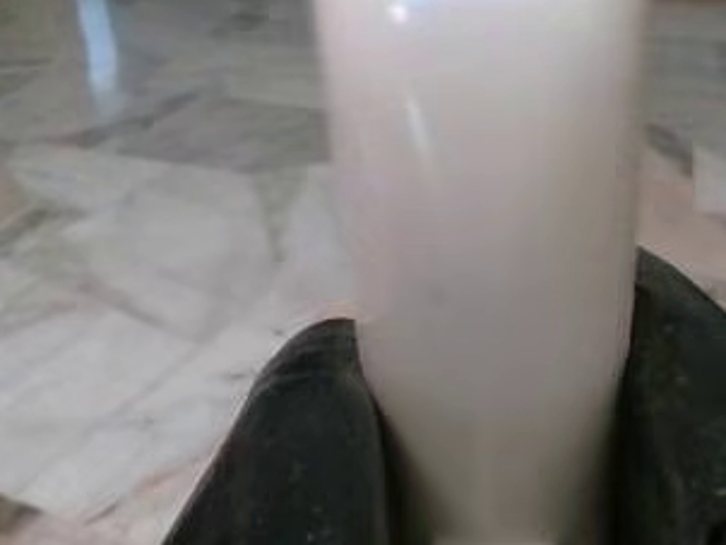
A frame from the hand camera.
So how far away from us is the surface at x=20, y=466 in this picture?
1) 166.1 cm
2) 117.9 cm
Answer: 2)
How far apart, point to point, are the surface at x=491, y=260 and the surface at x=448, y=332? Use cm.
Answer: 0.6 cm.
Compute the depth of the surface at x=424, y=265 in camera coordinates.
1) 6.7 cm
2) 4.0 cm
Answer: 1)
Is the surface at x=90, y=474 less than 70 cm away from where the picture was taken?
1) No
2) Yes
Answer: 1)
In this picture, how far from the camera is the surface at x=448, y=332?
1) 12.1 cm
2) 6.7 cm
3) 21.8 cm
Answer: 2)
